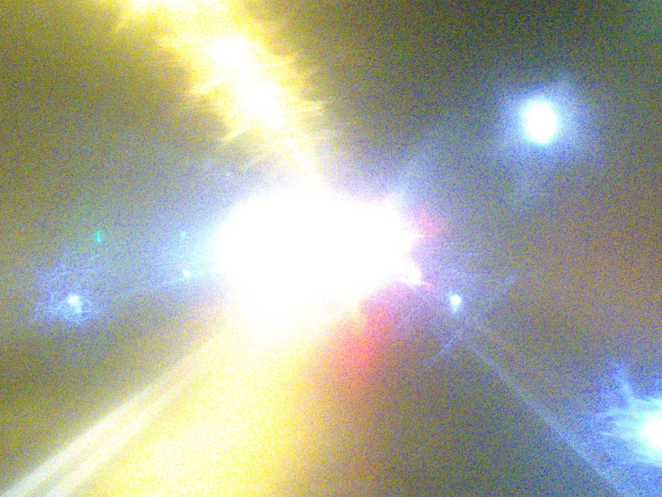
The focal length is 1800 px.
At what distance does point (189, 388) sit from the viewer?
17.3m

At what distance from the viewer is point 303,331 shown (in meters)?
37.2

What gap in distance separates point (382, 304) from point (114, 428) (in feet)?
77.8

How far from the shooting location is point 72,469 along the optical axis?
11.6 meters

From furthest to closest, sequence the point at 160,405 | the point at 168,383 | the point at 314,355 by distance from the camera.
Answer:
the point at 314,355 → the point at 168,383 → the point at 160,405

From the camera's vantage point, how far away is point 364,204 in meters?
37.3

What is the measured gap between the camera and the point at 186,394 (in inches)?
658

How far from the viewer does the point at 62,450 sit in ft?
38.5

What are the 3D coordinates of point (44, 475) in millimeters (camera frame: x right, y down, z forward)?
(-1777, 1399, 11220)

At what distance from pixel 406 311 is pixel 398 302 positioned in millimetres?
306

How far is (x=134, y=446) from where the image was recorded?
1256 centimetres

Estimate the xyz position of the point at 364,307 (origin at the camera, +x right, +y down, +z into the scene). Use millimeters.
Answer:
(701, 1222, 37272)

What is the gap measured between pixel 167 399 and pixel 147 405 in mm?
332

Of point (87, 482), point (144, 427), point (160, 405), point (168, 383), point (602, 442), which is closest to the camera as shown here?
point (87, 482)

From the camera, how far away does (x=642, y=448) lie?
10.9 metres

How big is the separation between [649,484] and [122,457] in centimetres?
354

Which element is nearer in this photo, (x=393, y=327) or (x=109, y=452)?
(x=109, y=452)

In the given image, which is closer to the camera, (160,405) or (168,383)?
(160,405)

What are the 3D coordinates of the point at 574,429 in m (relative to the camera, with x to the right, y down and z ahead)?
(1.90, 1.40, 13.97)

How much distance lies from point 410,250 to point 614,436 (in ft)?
79.7

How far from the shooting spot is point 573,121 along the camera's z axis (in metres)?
28.6

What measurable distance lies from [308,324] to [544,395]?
817 inches
